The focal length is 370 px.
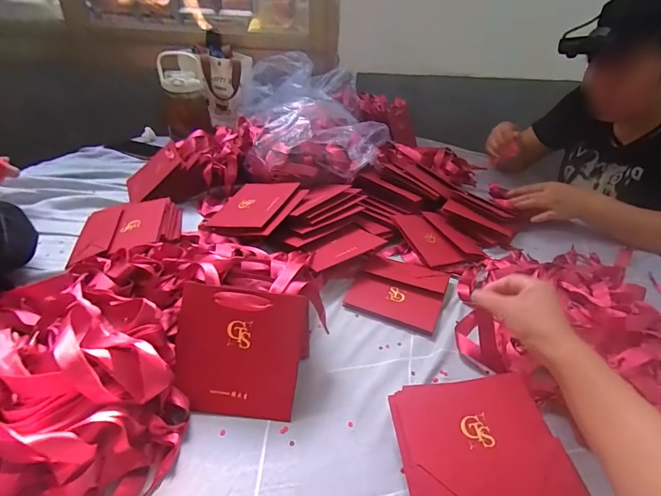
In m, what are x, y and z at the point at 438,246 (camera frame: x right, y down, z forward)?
(0.205, -0.002, 0.684)

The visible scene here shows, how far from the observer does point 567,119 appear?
991mm

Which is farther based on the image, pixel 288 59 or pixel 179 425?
pixel 288 59

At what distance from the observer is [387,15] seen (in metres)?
1.27

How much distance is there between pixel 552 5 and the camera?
1190 millimetres

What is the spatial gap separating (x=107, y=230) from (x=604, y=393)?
0.72m

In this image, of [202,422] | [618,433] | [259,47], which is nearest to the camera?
[618,433]

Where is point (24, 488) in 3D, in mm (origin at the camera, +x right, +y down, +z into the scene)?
(-249, 196, 319)

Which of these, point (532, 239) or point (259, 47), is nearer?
point (532, 239)

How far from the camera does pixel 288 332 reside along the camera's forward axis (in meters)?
0.42

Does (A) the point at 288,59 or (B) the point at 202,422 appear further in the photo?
(A) the point at 288,59

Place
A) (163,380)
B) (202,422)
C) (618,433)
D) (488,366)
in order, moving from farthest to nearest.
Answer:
(488,366), (202,422), (163,380), (618,433)

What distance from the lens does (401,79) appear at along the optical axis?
138.3 centimetres

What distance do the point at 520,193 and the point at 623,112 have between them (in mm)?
273

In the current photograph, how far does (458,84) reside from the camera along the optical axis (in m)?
1.38

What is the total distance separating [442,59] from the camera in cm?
134.5

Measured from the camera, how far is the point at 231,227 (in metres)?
0.70

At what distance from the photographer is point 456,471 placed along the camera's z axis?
1.054ft

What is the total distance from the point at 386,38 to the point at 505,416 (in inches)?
51.75

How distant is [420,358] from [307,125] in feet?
1.74

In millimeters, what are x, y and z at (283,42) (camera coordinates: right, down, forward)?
(-159, -706, 1286)

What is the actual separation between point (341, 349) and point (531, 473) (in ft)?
0.82

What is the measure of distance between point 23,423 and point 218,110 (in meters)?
1.04
